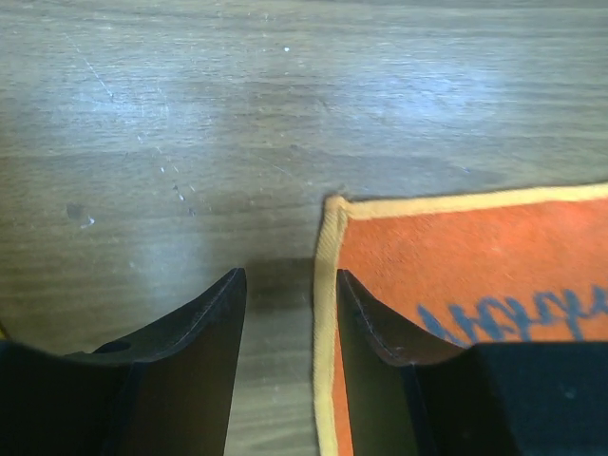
Compute the depth of the spot at pixel (323, 140) in camera coordinates. Give it in inches.
Answer: 5.8
Please estimate how far the spot at pixel (47, 122) lies from the spot at pixel (176, 306). Give it in inches.
Answer: 3.4
Depth of the spot at pixel (47, 122) from the viewer, in inches?
Answer: 5.3
How far does the camera sit from the spot at pixel (176, 306), in inches?
Answer: 6.3
Let me know the depth of the spot at pixel (253, 56). Give it in inches.
Answer: 5.4
Which object has the greater depth, the spot at pixel (221, 161) or the spot at pixel (364, 281)?
Answer: spot at pixel (364, 281)
Compute the depth of the spot at pixel (456, 313) in camera coordinates. Give it in inches.
Answer: 7.0
How far off is the spot at pixel (253, 56) from the spot at pixel (221, 161), in inches?
Answer: 1.6
